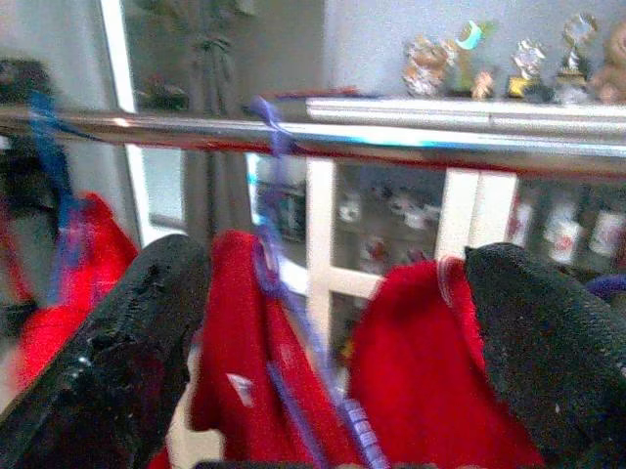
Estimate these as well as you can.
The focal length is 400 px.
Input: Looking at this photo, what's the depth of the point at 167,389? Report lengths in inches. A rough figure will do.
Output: 3
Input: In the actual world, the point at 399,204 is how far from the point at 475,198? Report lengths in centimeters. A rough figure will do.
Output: 17
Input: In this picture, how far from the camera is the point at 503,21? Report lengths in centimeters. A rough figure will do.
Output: 92
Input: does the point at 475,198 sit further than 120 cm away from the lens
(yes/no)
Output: no
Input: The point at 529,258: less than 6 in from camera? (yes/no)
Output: yes
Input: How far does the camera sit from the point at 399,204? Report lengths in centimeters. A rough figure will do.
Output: 90
